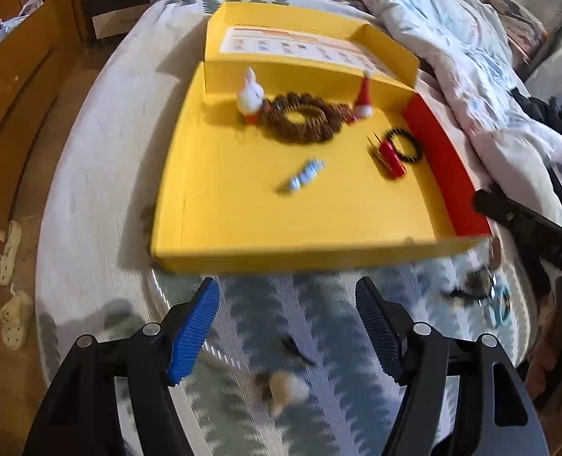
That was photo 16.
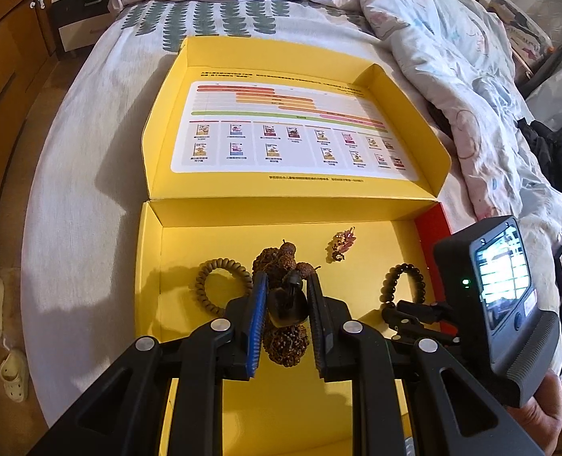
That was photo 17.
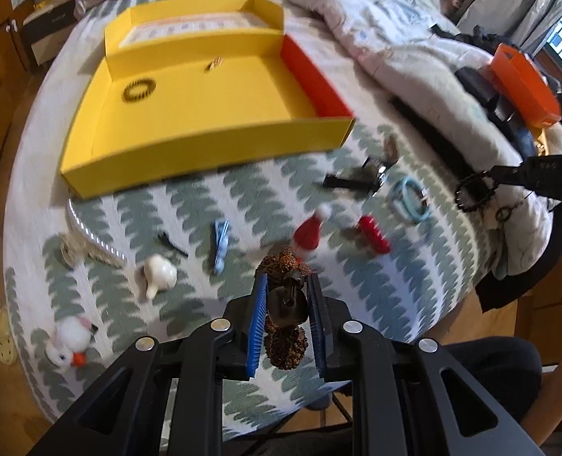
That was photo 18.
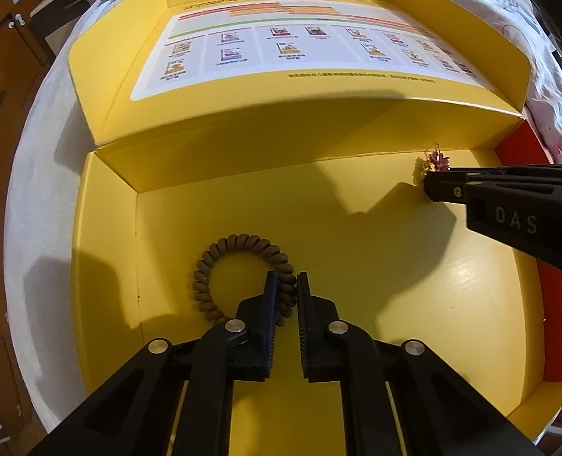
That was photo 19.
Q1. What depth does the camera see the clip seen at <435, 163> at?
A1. 5.7 inches

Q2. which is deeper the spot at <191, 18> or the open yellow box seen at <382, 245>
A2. The spot at <191, 18>

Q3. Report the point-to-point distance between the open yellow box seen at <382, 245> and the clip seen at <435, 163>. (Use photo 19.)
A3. 2.9 inches

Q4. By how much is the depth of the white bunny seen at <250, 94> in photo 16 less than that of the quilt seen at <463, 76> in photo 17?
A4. 10.9 inches

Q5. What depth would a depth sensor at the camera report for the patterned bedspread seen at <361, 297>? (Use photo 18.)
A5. 10.2 inches

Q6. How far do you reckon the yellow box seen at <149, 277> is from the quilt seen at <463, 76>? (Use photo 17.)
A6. 36.7 inches

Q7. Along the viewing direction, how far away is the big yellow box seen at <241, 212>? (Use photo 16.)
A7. 9.1 inches

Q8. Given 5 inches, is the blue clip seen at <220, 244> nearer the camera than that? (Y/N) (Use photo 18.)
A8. N

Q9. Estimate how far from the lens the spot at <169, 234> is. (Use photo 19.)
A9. 5.6 inches

